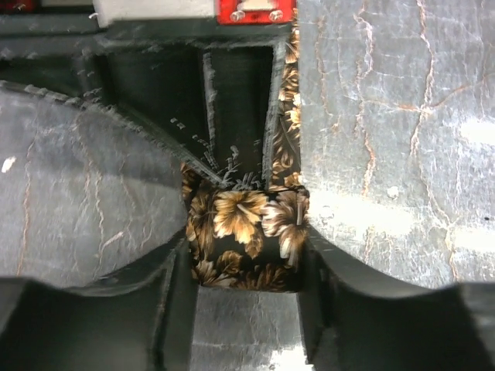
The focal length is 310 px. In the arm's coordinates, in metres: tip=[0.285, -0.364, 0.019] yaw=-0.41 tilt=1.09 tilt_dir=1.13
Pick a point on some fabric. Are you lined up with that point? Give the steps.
Fabric: pixel (246, 235)
Where the gripper would land if lowered straight down: (248, 224)
Gap right in the image ≈ -0.003 m
Gap up in the image ≈ -0.007 m
Image right, in the arm's axes = (cos(yaw), sin(yaw)) = (cos(-0.41), sin(-0.41)) = (0.917, -0.399)
Image up, in the arm's axes = (-sin(yaw), cos(yaw)) = (0.399, 0.917)
Move = gap right · image right + gap up · image up = -0.003 · (0.917, -0.399) + (-0.007) · (0.399, 0.917) = (-0.006, -0.005) m
Target = tip + move = (0.285, -0.364) + (-0.006, -0.005) = (0.279, -0.369) m
Length of the move = √((-0.006)² + (-0.005)²) = 0.008 m
Lined up (within 0.02 m)? 0.008 < 0.02, so yes
